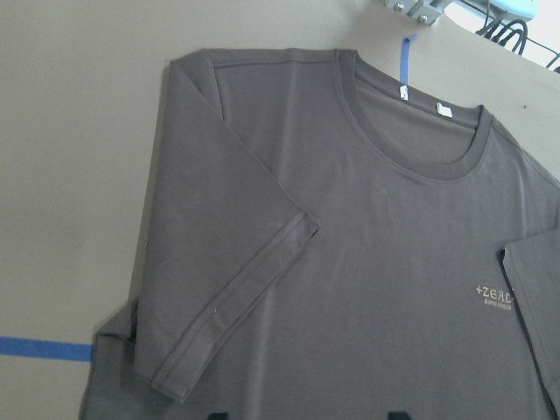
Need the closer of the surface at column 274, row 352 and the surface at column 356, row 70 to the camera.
The surface at column 274, row 352, it seems.

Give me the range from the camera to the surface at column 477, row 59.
I'd say 49.2 cm.

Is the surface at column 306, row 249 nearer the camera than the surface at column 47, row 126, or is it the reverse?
I'd say the surface at column 47, row 126.

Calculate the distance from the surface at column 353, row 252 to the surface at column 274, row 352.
Straight line: 10.9 cm.

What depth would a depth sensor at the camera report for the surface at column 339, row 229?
Approximately 35.0 cm.

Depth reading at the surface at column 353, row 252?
Depth: 35.0 cm.

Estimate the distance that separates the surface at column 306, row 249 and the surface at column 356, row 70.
Somewhere around 19.6 cm.

